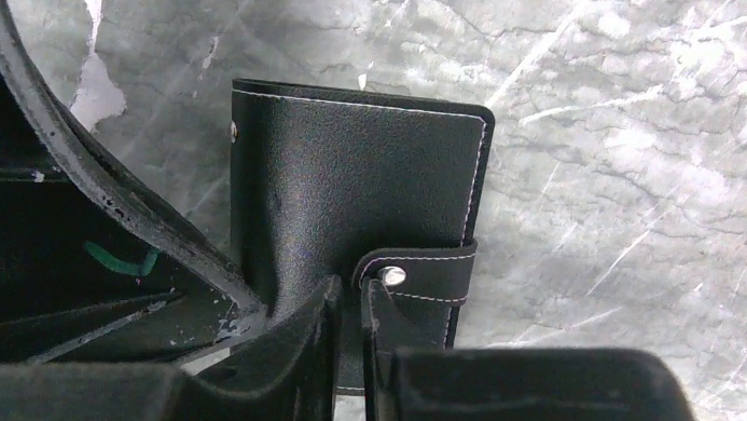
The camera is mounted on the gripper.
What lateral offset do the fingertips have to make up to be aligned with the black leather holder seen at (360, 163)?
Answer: 0.1 inches to the right
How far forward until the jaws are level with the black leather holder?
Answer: around 1.2 inches
